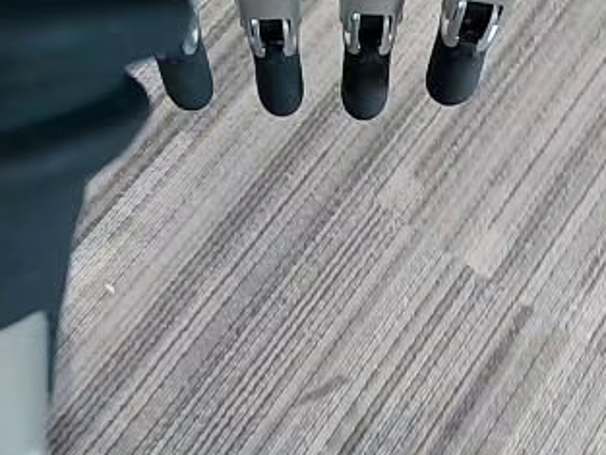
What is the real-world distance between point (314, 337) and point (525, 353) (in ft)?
0.658

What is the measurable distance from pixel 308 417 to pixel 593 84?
1.474 feet

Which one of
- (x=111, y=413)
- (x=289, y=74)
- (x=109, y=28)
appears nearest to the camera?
(x=109, y=28)

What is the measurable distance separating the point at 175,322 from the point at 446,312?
0.252 meters

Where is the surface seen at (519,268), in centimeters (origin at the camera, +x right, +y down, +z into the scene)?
(21.1, 4.0, 58.7)

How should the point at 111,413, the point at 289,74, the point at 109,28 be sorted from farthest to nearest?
1. the point at 111,413
2. the point at 289,74
3. the point at 109,28

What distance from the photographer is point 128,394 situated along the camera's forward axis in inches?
21.13

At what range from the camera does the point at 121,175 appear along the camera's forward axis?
23.04 inches

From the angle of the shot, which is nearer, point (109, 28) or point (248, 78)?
point (109, 28)

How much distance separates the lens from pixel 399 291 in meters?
0.573

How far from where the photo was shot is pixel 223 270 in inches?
22.35

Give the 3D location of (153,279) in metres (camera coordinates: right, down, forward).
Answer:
(-0.137, 0.048, 0.562)

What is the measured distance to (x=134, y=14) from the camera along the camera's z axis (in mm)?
58

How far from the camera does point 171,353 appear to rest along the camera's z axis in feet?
1.795

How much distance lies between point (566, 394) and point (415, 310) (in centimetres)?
16.1

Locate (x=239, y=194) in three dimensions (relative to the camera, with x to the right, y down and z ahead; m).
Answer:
(-0.061, -0.031, 0.587)

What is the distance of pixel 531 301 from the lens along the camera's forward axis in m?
0.581

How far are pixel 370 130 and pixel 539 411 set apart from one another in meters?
0.312

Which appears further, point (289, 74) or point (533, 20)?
point (533, 20)

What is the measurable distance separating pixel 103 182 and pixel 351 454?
33.9 cm

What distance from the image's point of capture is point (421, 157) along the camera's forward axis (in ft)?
1.994

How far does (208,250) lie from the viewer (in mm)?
572

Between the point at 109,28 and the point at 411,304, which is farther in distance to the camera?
the point at 411,304
